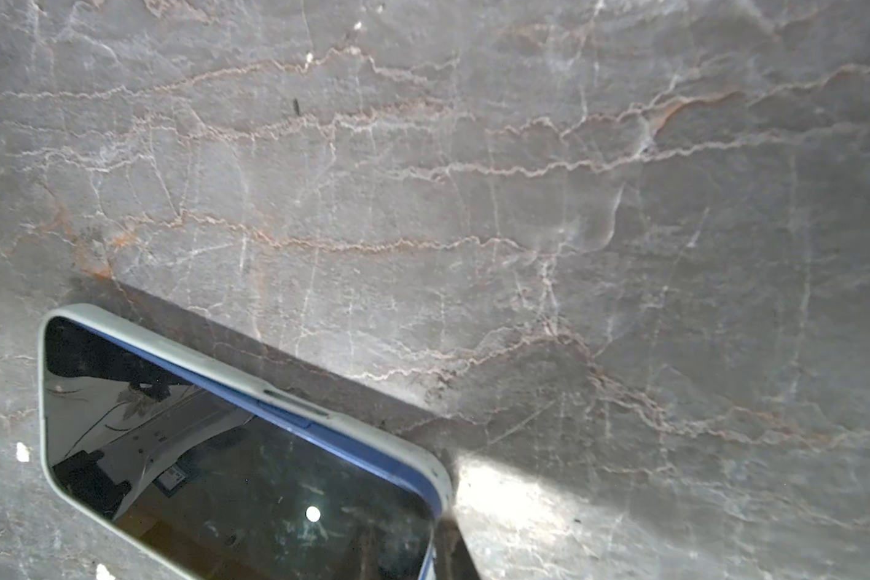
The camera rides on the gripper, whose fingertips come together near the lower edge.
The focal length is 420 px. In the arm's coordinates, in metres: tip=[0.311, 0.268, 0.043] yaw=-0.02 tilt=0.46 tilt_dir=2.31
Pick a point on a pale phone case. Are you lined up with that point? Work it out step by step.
Pale phone case: pixel (193, 368)
Spot straight below the gripper: (421, 503)
Offset right in the picture ≈ -0.074 m
Offset up in the picture ≈ 0.029 m
Picture right, in the arm's axes = (cos(yaw), sin(yaw)) = (cos(-0.02), sin(-0.02)) = (1.000, -0.020)
Picture up, in the arm's axes = (-sin(yaw), cos(yaw)) = (0.020, 1.000)
Move = offset right × picture right + offset up × picture up = -0.074 × (1.000, -0.020) + 0.029 × (0.020, 1.000) = (-0.073, 0.030) m
New position = tip + move = (0.311, 0.268) + (-0.073, 0.030) = (0.238, 0.298) m
Length of the move = √((-0.073)² + 0.030²) = 0.079 m
Lined up (within 0.02 m)? 0.079 ≥ 0.02, so no
